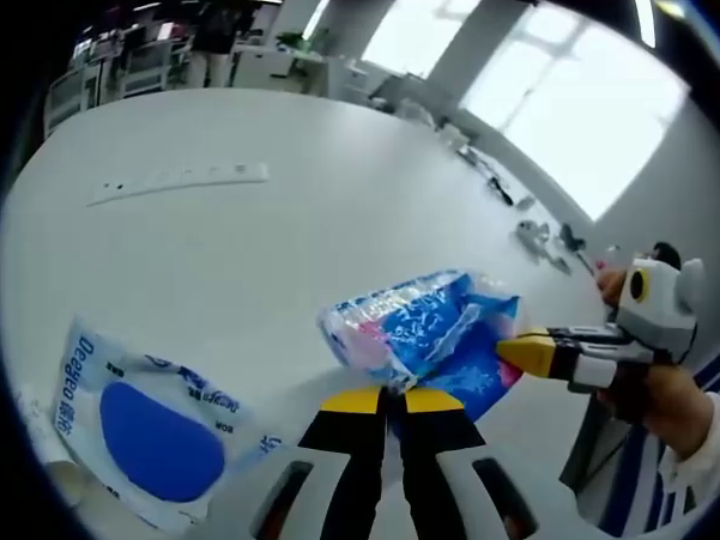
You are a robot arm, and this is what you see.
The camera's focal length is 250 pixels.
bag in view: yes
